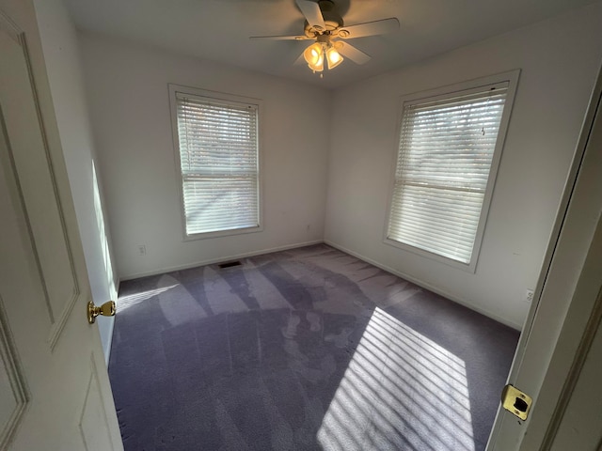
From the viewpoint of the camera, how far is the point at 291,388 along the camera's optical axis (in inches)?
61.8

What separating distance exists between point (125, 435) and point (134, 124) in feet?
8.70

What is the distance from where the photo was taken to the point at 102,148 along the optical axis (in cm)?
247

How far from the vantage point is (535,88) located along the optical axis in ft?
6.34

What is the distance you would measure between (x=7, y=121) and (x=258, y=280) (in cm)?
266

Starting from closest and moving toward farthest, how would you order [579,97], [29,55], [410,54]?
[29,55], [579,97], [410,54]

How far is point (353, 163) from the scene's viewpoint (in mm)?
3598

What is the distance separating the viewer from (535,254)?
6.77 ft

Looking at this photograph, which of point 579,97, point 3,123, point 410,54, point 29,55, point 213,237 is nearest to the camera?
point 3,123

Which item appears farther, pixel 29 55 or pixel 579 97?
pixel 579 97

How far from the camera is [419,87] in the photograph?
267cm

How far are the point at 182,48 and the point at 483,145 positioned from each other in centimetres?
311

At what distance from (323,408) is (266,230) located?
8.48 feet

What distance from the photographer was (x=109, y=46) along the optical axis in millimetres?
2332

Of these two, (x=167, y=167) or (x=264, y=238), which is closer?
(x=167, y=167)

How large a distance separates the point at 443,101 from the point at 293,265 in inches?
102

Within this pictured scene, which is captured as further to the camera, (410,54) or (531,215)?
(410,54)

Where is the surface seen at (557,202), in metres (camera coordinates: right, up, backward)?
(2.03, 0.18, -1.93)

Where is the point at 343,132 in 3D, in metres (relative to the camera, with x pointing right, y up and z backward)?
(0.64, 1.40, -3.67)

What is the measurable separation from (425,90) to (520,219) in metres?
1.58

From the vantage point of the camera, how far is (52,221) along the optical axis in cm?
59

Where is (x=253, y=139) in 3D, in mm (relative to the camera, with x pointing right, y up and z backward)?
(-641, 1162, -3291)

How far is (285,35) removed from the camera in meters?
2.23
